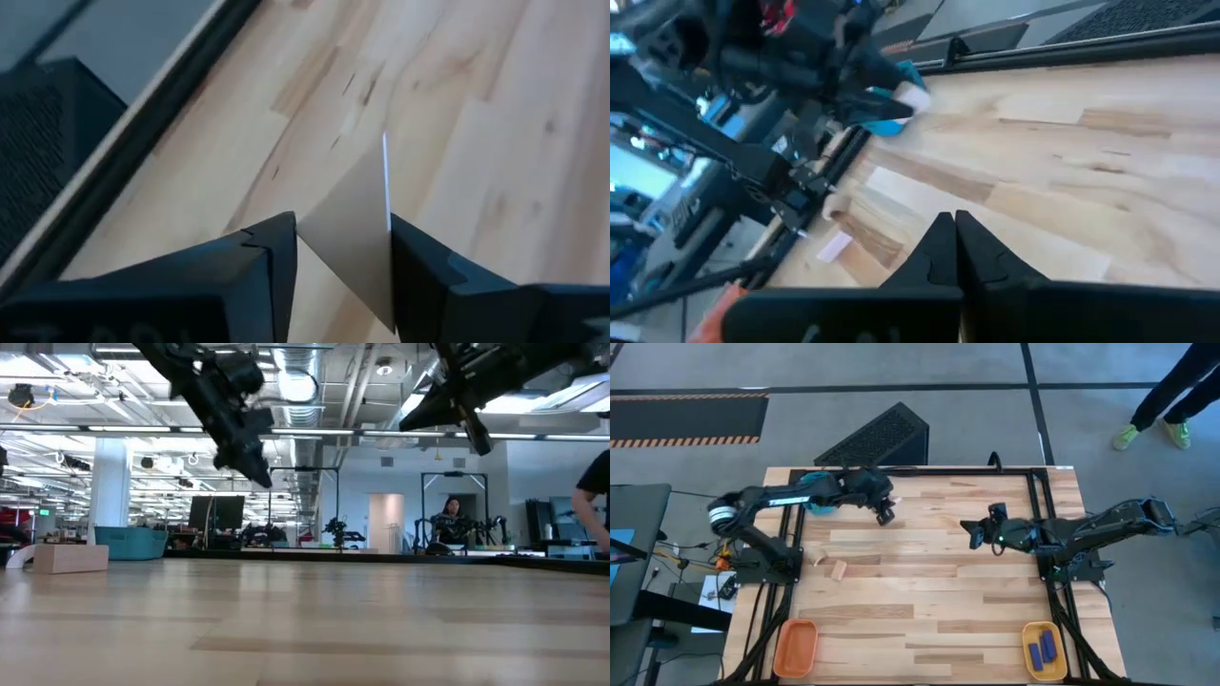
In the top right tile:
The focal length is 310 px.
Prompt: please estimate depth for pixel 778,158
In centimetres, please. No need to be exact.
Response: Roughly 59 centimetres from the viewpoint.

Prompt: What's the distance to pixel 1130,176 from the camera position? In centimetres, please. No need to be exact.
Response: About 29 centimetres from the camera.

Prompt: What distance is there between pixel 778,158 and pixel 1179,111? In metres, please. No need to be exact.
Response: I'd say 0.60 metres.

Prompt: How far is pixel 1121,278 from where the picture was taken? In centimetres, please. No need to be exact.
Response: Maybe 25 centimetres.

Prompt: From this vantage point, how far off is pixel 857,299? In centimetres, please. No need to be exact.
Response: Somewhere near 3 centimetres.

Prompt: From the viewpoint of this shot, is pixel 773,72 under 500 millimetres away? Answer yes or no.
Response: Yes

